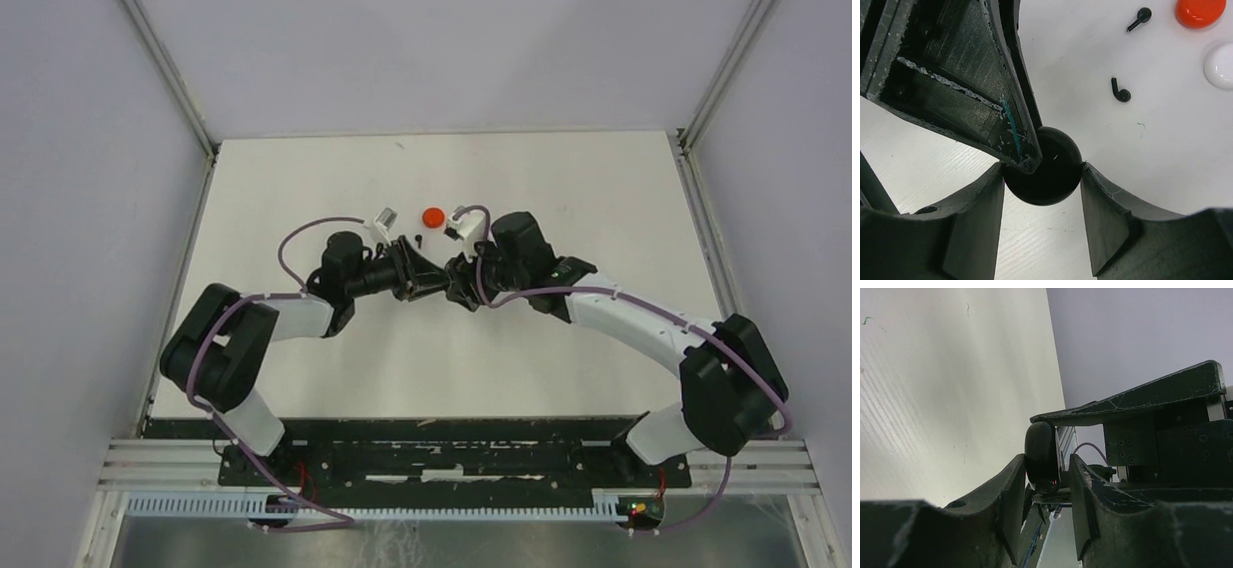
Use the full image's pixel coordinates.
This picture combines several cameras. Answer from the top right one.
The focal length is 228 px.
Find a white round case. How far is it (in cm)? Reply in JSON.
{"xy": [1221, 65], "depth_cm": 24.5}
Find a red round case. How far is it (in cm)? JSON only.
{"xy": [1200, 10], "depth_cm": 24.9}
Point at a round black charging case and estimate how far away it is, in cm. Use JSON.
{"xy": [1044, 166], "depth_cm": 13.2}
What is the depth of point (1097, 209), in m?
0.103
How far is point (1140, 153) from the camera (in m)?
0.261
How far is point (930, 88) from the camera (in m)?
0.106
